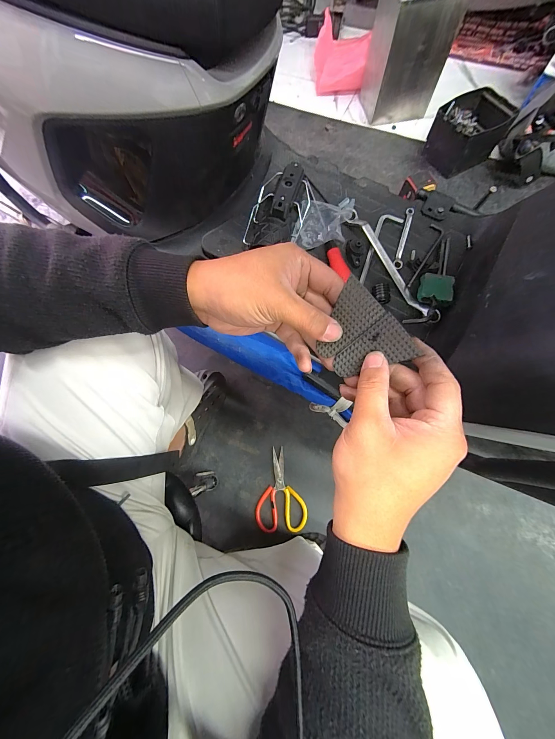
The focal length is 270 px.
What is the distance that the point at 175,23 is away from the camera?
262mm

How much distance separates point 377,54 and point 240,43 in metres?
1.111

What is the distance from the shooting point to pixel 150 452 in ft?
1.355

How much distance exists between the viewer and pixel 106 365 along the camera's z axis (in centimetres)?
33.5

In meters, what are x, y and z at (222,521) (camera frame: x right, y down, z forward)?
(-0.139, 0.383, 0.685)

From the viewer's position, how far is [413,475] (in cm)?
17.6

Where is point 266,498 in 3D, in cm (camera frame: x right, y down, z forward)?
(-2.7, 32.9, 69.5)

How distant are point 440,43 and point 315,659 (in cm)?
155.4

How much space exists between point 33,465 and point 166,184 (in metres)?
0.413

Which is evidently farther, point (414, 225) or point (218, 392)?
point (218, 392)

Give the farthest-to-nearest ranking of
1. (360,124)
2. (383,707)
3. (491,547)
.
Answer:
(360,124) > (491,547) > (383,707)

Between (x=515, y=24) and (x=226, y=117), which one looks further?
(x=515, y=24)

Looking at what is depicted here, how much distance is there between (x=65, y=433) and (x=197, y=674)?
0.297m

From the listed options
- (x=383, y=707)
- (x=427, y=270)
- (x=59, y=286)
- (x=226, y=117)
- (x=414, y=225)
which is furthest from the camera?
(x=414, y=225)

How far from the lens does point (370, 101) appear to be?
1.084 metres

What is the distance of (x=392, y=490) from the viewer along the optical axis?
179 mm

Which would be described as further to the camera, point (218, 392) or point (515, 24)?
point (515, 24)

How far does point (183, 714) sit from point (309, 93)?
1.756m

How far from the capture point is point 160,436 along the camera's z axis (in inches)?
17.07

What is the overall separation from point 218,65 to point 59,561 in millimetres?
502

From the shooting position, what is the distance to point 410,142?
103.9 centimetres

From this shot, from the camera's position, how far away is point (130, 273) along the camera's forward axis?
230mm

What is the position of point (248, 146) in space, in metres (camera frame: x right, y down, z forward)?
(-0.049, -0.377, 0.462)
